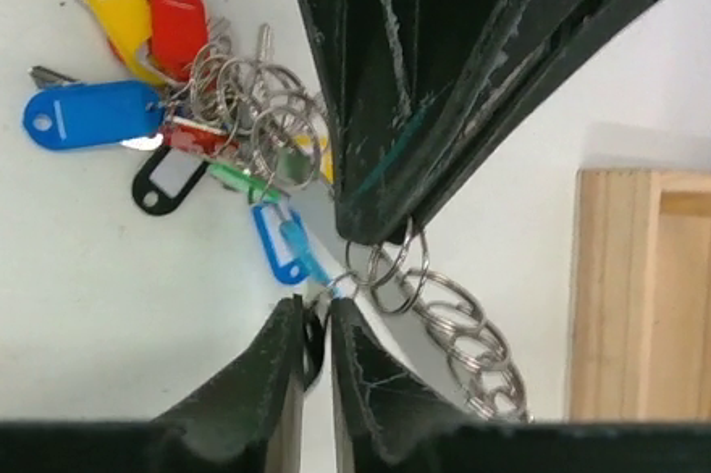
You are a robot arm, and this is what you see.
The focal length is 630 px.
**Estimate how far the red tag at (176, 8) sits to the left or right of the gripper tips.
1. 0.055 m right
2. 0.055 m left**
2

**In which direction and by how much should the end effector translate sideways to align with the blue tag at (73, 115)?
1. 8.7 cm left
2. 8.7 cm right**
1

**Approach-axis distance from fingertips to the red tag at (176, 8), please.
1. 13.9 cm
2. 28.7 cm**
1

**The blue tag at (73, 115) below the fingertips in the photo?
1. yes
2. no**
2

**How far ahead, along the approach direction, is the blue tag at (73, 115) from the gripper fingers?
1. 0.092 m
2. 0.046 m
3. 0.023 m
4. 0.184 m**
1

